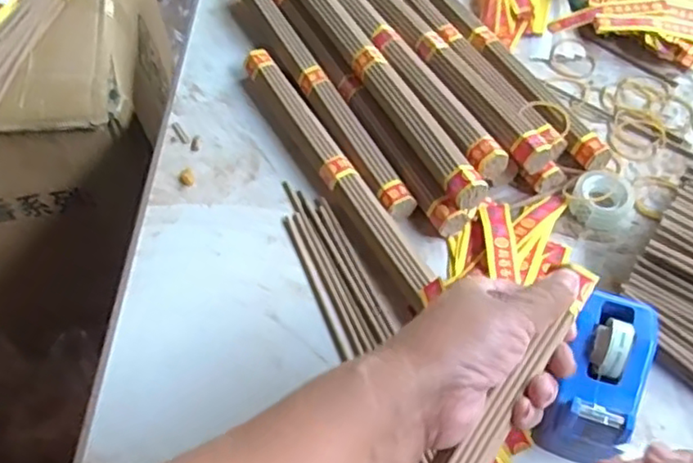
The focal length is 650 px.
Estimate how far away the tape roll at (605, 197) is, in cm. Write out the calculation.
Opposite edges: (569, 201), (634, 201)
Actual size ≈ 5.1 cm
Size in pixels = 634 − 569 = 65 px
Depth = focal length × actual size / size in pixels = 650 × 5.1 / 65 = 51.0 cm
